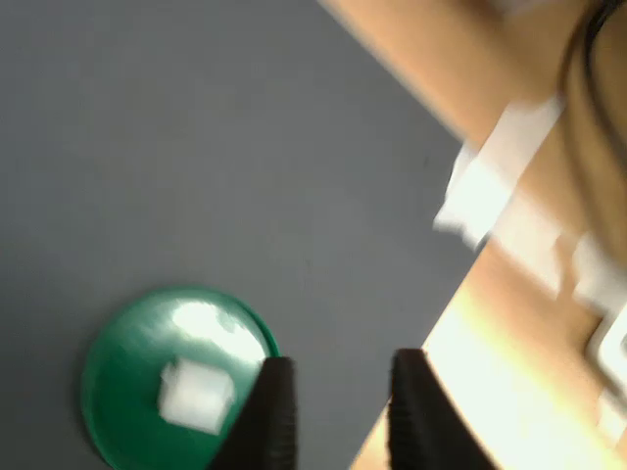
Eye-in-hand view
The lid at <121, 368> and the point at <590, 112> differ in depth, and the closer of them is the lid at <121, 368>.
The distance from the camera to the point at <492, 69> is 31.6 cm.
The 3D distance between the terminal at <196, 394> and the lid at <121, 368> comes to 3.4 cm.
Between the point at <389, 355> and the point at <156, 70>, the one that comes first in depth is the point at <156, 70>.
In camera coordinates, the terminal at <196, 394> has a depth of 25.5 cm.
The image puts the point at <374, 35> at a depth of 29.3 cm.
